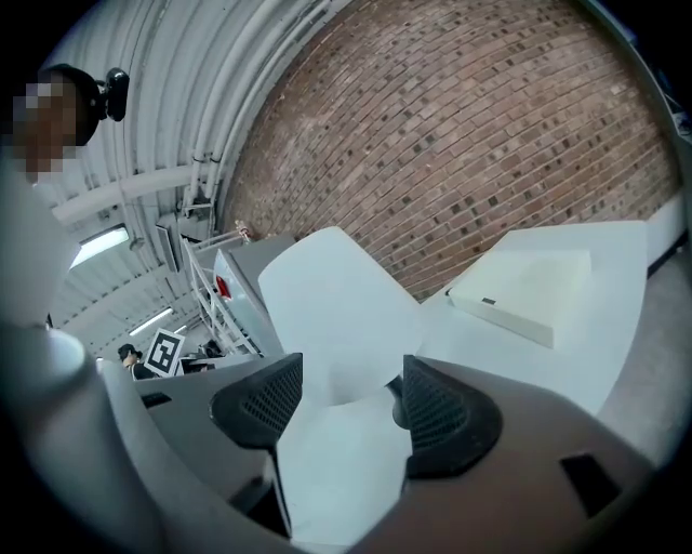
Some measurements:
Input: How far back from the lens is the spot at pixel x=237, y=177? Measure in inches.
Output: Estimated at 54.4 in.
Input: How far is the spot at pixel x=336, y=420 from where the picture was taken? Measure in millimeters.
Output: Roughly 322 mm.
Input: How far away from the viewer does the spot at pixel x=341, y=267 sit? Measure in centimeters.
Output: About 17.6 cm from the camera.
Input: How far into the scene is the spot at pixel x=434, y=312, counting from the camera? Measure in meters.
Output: About 0.514 m.
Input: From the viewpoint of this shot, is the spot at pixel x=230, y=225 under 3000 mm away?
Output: yep
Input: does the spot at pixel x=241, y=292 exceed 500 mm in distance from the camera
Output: yep
